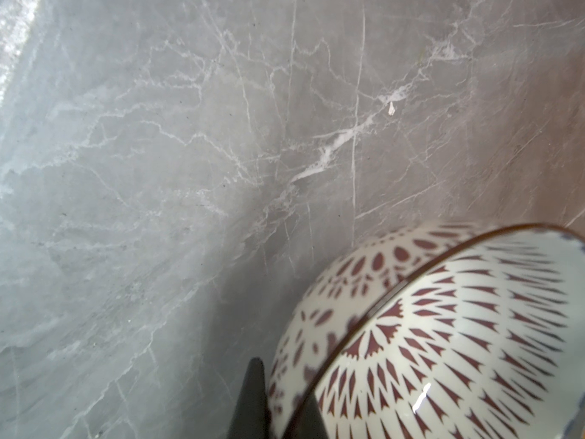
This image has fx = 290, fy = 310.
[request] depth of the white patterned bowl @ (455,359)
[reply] Close to 0.126 meters.
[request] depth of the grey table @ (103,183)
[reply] Close to 0.115 meters.
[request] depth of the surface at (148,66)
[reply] Close to 0.117 meters.
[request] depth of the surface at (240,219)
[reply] Close to 0.148 meters.
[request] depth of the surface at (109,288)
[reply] Close to 0.122 meters.
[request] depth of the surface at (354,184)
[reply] Close to 0.183 meters.
